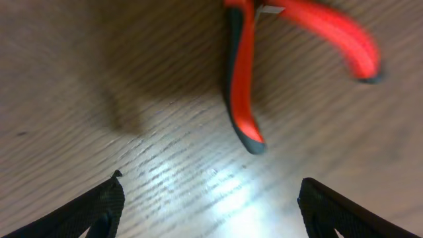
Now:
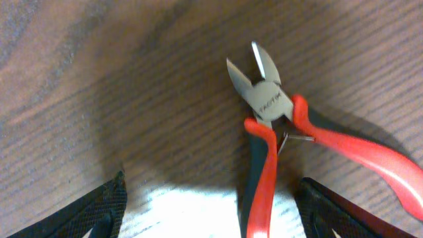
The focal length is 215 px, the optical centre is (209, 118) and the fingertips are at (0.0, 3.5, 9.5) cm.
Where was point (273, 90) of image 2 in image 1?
out of view
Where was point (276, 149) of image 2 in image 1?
[252, 20]
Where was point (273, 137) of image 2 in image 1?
[248, 8]
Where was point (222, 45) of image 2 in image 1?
out of view
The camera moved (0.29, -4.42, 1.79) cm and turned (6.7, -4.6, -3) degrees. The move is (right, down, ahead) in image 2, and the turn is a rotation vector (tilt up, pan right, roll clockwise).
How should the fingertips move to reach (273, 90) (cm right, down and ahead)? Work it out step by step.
Match in image 1: out of view, so can't triangulate
Depth by eye ≈ 8.2 cm
Right of the camera = (x - centre x) × depth / focal length = (273 - 209) × 8.2 / 215 = 2.4 cm
Down from the camera = (y - centre y) × depth / focal length = (90 - 118) × 8.2 / 215 = -1.1 cm
Offset = (right, down, depth) - fingertips = (2.4, -1.1, 8.2) - (0.0, 3.5, 9.5) = (2.4, -4.6, -1.3) cm
Would the fingertips close on that exact spot? no
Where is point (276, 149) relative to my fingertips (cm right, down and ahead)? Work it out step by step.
Match in image 1: (252, 20)
Lens distortion: small
With the camera's turn undone = (252, 20) rotated by (-6.7, 4.6, 3) degrees = (272, 50)
Shift in y = 50 - 149 = -99 px
Pixels from centre = 50 - 118 = -68 px
Depth = (focal length × move down - pixels from centre × move ahead) / shift = (215 × (-4.42) - (-68) × 1.79) / (-99) = (-950.3 - (-121.72)) / (-99) = -828.58 / (-99) = 8.4 cm
Right of the camera = (x - centre x) × depth / focal length = (276 - 209) × 8.4 / 215 = 2.6 cm
Down from the camera = (y - centre y) × depth / focal length = (149 - 118) × 8.4 / 215 = 1.2 cm
Offset = (right, down, depth) - fingertips = (2.6, 1.2, 8.4) - (0.0, 3.5, 9.5) = (2.6, -2.3, -1.1) cm
Would the fingertips close on that exact spot? no
